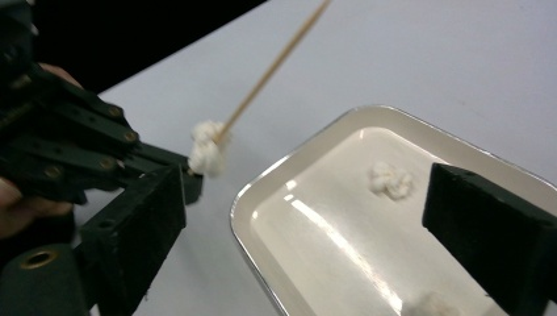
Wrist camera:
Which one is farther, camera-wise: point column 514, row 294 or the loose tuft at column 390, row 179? loose tuft at column 390, row 179
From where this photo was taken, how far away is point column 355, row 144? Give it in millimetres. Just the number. 225
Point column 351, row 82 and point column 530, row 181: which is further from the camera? point column 351, row 82
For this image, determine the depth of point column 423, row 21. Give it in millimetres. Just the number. 315
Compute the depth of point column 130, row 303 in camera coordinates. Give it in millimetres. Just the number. 64
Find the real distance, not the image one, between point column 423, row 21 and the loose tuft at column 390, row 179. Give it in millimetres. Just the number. 229
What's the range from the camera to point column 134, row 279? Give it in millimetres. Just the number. 66
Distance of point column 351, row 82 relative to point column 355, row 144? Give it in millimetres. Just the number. 85
